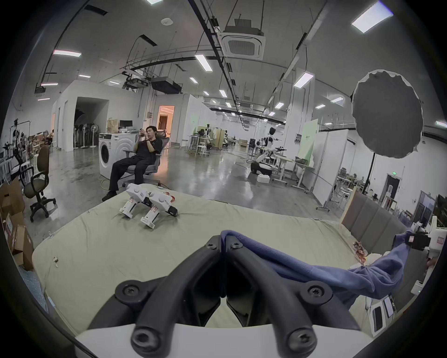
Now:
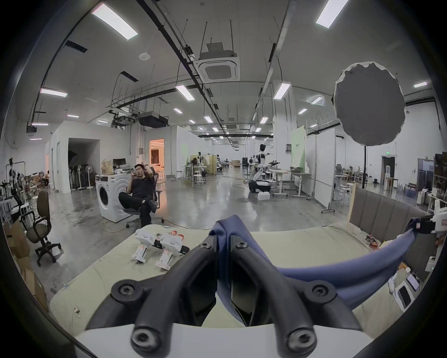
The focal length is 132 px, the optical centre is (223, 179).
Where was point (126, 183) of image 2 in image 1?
[129, 143]
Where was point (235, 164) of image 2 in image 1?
[242, 144]
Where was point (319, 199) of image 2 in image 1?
[317, 196]
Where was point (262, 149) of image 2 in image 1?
[271, 133]
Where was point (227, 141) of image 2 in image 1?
[238, 119]
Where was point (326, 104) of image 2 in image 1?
[345, 105]
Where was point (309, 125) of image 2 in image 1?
[324, 123]
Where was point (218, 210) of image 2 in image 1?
[216, 184]
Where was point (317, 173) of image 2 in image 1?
[321, 170]
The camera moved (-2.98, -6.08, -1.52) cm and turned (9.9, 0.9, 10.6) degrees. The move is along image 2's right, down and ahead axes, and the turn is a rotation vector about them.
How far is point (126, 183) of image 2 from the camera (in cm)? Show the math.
Same point in image 1: (129, 143)
Lens distortion: too large to triangulate
Estimated depth ≈ 200.4 cm
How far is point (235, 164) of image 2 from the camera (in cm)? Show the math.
Same point in image 1: (242, 144)
Lens distortion: small
Without the rotation = (242, 144) rotated by (-9.9, -0.9, -10.6) degrees = (235, 165)
Shift in y = 165 - 164 = 1 px, too small to triangulate
Estimated depth ≈ 686.1 cm
